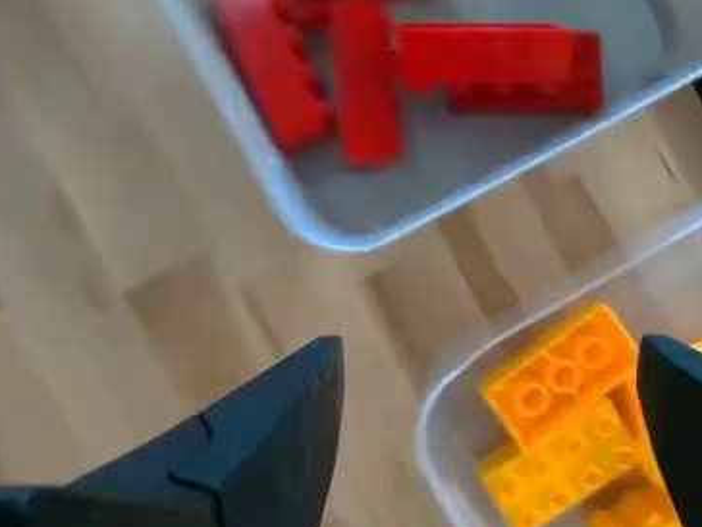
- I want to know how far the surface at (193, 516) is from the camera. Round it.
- 6cm
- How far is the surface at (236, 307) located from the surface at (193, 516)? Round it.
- 23cm
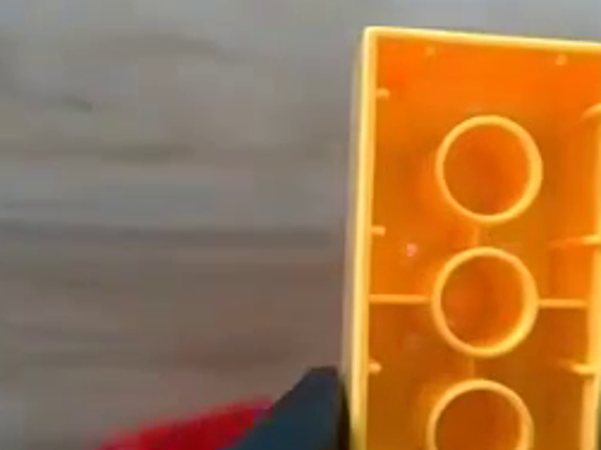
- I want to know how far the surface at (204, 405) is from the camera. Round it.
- 16cm
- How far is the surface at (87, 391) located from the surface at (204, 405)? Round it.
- 2cm
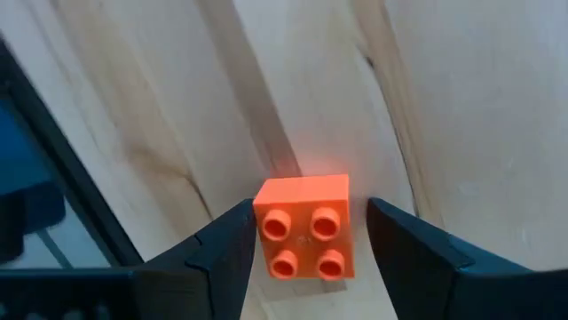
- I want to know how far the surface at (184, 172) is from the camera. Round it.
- 12cm
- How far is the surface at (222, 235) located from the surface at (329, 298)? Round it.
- 7cm
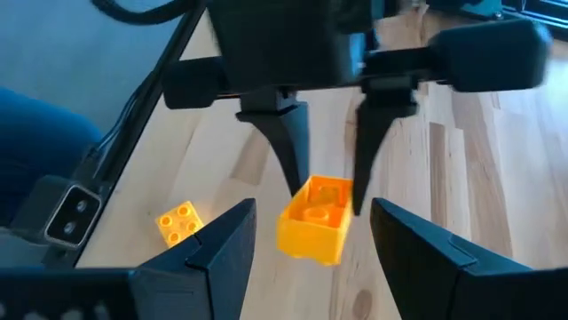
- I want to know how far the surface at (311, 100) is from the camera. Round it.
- 34cm
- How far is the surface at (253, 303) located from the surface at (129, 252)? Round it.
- 12cm
